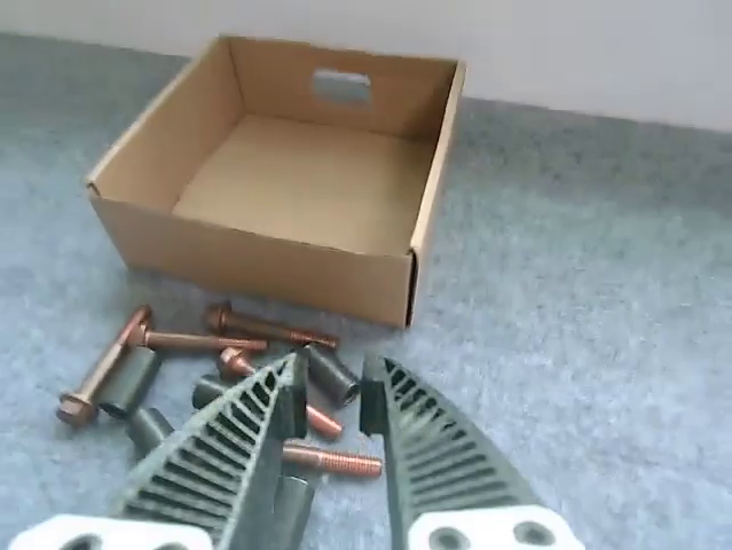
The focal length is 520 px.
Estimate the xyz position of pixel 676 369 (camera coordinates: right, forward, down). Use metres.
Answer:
(0.159, 0.271, 0.048)

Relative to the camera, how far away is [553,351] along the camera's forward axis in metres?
0.28

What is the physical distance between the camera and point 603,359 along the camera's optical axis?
0.27m

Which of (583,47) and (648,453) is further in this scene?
(583,47)

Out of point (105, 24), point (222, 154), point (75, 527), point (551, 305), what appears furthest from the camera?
point (105, 24)

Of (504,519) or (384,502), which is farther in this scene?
(384,502)

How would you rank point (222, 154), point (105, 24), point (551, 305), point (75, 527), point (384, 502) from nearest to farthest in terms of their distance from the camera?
point (75, 527) → point (384, 502) → point (551, 305) → point (222, 154) → point (105, 24)

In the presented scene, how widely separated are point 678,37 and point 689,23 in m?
0.01

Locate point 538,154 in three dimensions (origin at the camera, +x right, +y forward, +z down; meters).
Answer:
(0.124, 0.375, -0.087)

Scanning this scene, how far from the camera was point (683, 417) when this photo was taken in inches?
10.05

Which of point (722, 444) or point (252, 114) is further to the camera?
point (252, 114)

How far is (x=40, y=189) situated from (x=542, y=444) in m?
0.37

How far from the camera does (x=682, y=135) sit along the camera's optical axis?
0.39m

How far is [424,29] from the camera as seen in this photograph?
0.41 m

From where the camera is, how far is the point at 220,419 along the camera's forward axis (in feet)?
0.33

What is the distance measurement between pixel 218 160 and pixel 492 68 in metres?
0.23

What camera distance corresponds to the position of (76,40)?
51.4 centimetres

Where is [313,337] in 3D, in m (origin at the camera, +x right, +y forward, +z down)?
(-0.028, 0.278, 0.033)

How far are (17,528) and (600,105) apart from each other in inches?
18.45

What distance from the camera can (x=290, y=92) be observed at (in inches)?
15.87

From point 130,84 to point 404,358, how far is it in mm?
363

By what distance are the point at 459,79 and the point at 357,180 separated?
0.09m

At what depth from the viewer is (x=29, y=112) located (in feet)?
1.41
